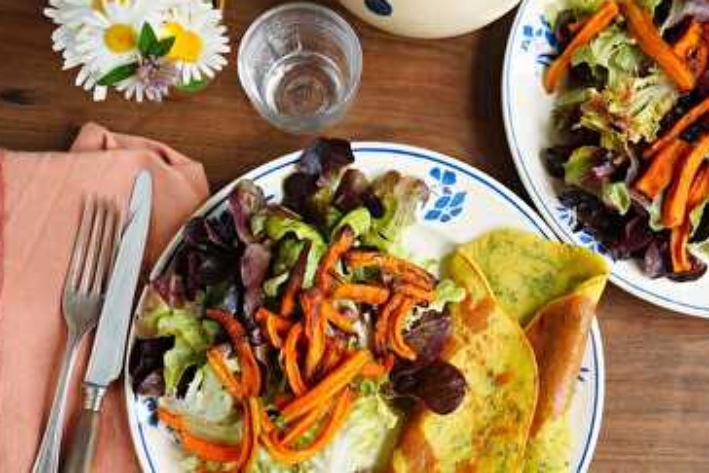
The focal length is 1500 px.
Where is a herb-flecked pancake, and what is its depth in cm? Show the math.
Position in the image: (530, 269)
Opposite edges: (460, 252), (608, 271)
Apparent span = sqrt((608 - 460)**2 + (271 - 252)**2) = 149 px
True span ~ 8.3 cm
Distance = focal length * true span / apparent span = 1500 * 8.3 / 149 = 83.6 cm
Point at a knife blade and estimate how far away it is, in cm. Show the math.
Position in the image: (121, 289)
Opposite edges: (100, 384), (147, 172)
Apparent span = sqrt((147 - 100)**2 + (384 - 172)**2) = 217 px
True span ~ 11.7 cm
Distance = focal length * true span / apparent span = 1500 * 11.7 / 217 = 80.9 cm
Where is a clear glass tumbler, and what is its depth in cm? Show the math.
Position in the image: (300, 67)
Opposite edges: (287, 4), (314, 129)
Apparent span = sqrt((314 - 287)**2 + (129 - 4)**2) = 128 px
True span ~ 7.4 cm
Distance = focal length * true span / apparent span = 1500 * 7.4 / 128 = 86.7 cm
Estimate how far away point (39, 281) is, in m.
0.82
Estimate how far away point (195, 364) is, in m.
0.79
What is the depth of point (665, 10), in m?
0.86
